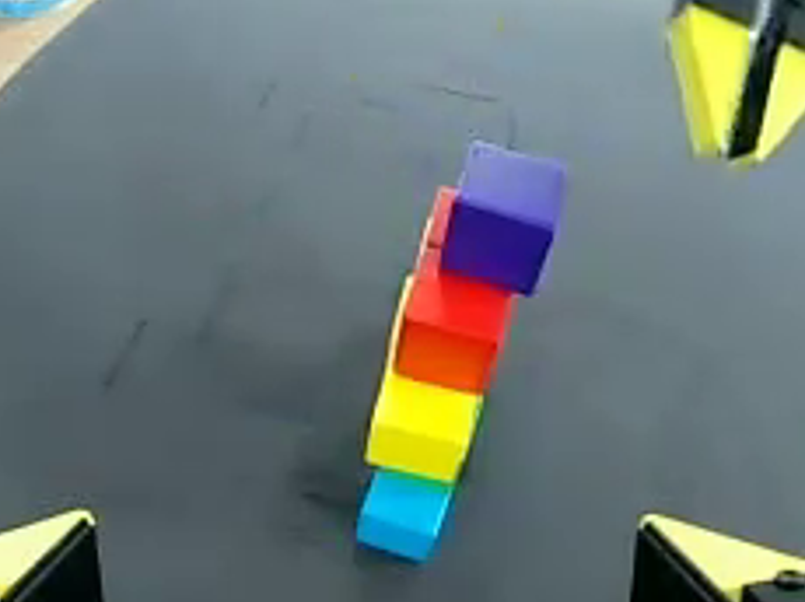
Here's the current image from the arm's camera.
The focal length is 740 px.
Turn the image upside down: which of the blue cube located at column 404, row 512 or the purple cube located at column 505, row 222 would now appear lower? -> the purple cube
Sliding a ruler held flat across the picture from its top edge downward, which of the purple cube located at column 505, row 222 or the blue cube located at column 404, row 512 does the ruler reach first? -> the purple cube
